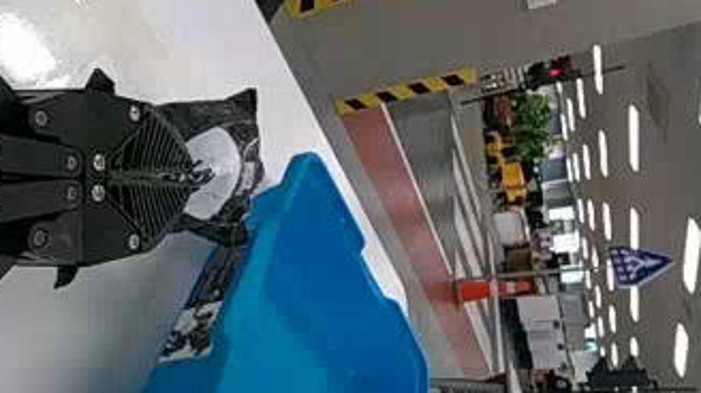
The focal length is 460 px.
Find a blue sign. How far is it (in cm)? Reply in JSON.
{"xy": [637, 265], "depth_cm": 429.9}
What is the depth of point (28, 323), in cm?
21.2
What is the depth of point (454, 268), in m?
4.998
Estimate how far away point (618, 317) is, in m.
7.499
